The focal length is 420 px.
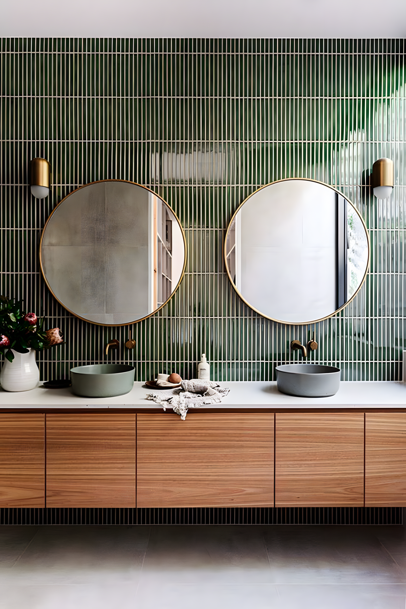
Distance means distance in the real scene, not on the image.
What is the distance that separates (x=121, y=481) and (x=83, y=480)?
0.18m

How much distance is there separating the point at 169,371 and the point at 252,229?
3.24 feet

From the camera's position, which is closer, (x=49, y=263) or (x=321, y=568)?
(x=321, y=568)

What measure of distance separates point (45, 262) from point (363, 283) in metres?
1.90

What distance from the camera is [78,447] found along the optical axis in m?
2.01

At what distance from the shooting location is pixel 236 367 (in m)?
2.50

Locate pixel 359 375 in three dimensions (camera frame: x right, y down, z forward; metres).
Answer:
(0.94, 0.43, 2.51)

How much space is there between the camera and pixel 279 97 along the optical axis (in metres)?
2.49

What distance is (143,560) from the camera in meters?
2.13

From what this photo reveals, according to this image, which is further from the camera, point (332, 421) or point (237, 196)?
point (237, 196)

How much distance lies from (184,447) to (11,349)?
1031 millimetres

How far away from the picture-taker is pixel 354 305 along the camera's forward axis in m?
2.52

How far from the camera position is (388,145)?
251 centimetres

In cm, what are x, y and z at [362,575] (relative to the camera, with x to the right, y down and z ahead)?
(77, 131, 202)

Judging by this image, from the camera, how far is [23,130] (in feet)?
8.20

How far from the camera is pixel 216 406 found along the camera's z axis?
200cm

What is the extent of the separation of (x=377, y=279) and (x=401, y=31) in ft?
4.77

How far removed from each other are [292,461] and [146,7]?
2.46 metres

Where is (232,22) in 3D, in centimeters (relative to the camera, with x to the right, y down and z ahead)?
(16, -159, 236)

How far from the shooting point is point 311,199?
2484 millimetres

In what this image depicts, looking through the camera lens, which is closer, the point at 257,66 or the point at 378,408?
the point at 378,408
